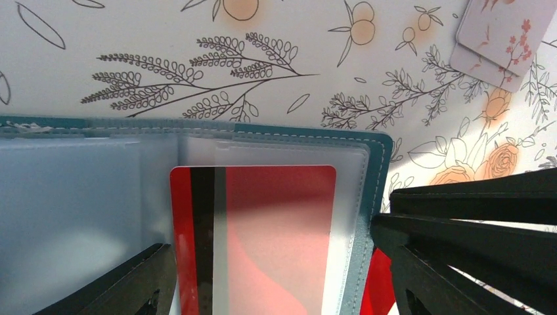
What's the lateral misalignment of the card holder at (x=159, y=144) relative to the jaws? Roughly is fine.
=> Left 41mm.
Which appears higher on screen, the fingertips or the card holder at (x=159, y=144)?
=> The card holder at (x=159, y=144).
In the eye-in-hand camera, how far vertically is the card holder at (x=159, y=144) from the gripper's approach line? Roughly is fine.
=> Up 37mm.
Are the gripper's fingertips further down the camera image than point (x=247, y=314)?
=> No.
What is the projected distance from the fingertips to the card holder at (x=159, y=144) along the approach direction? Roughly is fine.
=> Approx. 12mm.
